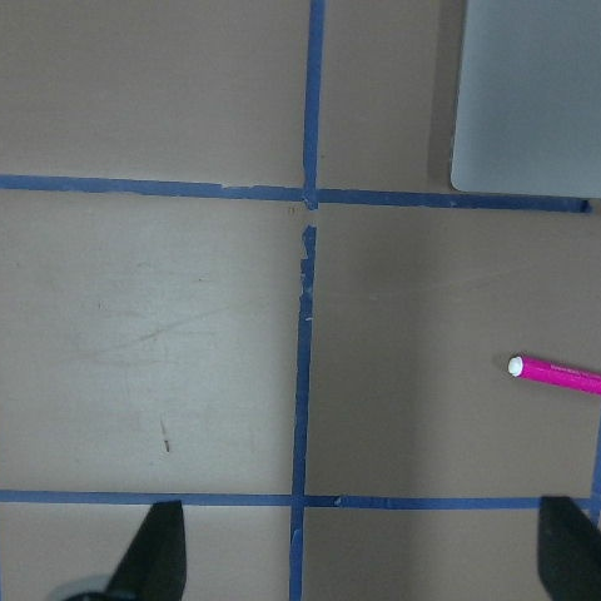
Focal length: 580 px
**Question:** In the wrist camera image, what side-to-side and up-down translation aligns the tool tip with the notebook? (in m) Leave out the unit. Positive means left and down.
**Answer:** [-0.177, -0.171]

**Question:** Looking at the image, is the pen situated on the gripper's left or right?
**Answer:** right

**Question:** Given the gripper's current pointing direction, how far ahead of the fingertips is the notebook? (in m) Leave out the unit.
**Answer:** 0.260

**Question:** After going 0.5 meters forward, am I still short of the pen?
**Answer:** No.

